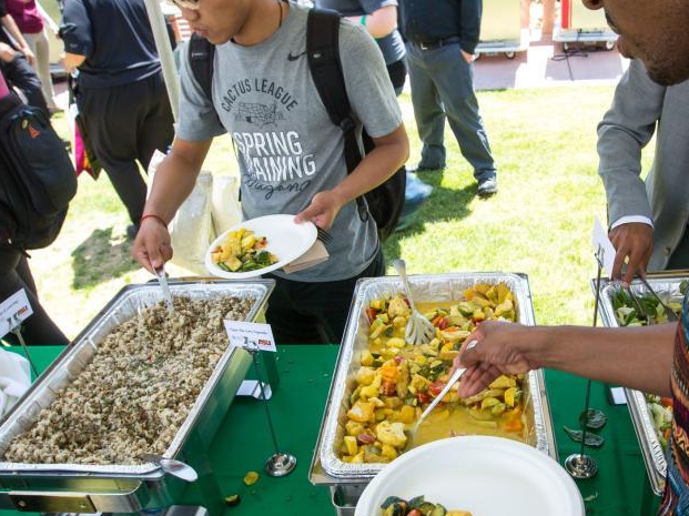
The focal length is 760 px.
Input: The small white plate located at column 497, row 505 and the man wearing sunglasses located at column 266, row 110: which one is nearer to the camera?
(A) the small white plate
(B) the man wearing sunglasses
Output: (A)
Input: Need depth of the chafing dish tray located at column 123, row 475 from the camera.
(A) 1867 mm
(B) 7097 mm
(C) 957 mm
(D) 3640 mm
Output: (C)
